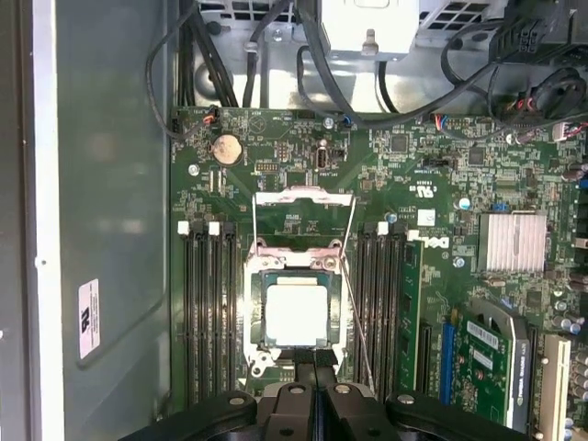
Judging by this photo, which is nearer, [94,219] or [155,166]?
[94,219]

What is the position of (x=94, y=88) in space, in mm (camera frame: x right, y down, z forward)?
(-85, -58, 153)

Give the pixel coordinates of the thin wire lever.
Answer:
(353, 303)

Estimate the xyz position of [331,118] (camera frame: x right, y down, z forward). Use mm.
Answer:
(27, -76, 262)

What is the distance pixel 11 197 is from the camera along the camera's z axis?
10.9cm

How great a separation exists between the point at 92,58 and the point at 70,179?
0.054 metres

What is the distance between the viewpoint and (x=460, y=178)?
270 mm

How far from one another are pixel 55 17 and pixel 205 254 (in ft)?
0.562

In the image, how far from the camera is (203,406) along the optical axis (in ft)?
0.334

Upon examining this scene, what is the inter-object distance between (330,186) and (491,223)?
0.395 ft

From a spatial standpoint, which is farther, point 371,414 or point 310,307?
point 310,307

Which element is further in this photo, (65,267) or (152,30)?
(152,30)

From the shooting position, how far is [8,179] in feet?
0.357

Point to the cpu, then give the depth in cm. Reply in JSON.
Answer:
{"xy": [296, 313], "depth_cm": 26.2}

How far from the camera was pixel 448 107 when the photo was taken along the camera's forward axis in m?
0.276

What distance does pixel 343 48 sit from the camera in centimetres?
17.9

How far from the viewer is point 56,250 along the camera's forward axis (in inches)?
4.42

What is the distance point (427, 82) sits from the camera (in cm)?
27.8

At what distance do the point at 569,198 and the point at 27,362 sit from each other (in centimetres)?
34.2
